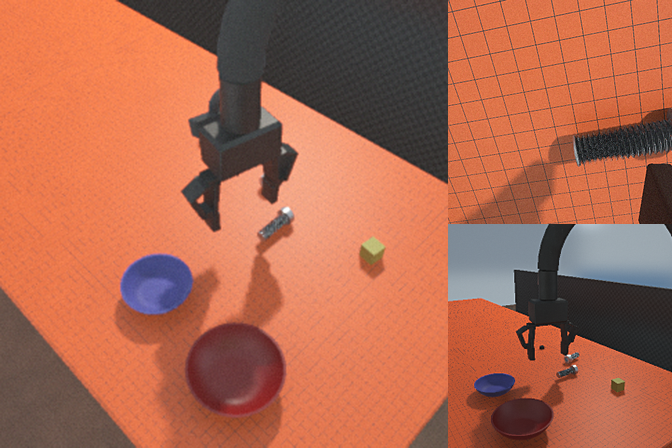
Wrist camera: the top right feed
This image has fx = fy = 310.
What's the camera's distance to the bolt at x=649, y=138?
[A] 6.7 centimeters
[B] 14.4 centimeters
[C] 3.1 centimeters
[B]
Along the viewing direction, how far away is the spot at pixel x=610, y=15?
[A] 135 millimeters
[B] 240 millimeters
[A]
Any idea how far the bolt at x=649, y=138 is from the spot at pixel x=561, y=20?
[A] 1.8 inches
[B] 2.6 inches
[B]
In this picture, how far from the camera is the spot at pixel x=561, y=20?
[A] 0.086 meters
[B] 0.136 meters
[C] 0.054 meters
[B]
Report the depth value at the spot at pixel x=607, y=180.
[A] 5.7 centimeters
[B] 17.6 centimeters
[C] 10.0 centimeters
[B]
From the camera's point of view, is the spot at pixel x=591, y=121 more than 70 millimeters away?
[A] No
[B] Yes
[B]
